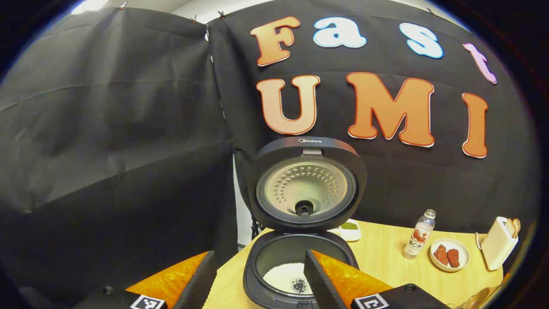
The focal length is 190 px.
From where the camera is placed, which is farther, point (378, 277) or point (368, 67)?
point (368, 67)

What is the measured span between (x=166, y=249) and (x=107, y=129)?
2.131ft

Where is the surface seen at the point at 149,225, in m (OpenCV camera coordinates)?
(-0.505, 0.312, 0.586)

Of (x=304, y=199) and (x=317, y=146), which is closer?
(x=317, y=146)

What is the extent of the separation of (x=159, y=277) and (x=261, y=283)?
0.264 metres

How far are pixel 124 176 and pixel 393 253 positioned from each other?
98.1 centimetres

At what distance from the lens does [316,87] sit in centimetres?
75.8

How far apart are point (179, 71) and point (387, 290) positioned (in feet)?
3.526

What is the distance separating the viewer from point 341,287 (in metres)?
0.076

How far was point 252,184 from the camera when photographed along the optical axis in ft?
1.174

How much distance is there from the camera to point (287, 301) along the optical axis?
21.9 centimetres

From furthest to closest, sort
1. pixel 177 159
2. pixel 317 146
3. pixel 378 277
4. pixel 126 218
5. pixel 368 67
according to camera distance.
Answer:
pixel 177 159 > pixel 368 67 > pixel 126 218 > pixel 378 277 > pixel 317 146

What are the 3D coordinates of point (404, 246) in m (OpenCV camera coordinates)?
(0.479, 0.341, 0.480)

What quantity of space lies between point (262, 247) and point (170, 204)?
54.1 cm

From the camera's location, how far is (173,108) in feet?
2.467

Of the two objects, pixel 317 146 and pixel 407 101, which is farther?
pixel 407 101

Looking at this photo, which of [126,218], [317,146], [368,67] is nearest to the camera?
[317,146]

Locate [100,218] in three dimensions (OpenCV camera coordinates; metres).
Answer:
(-0.575, 0.217, 0.390)

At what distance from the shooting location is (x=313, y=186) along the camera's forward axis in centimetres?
36.6

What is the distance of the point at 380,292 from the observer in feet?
0.195

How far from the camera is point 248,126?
1.062 metres

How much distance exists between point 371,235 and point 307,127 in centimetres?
57.7

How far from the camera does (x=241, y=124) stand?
1.068 metres
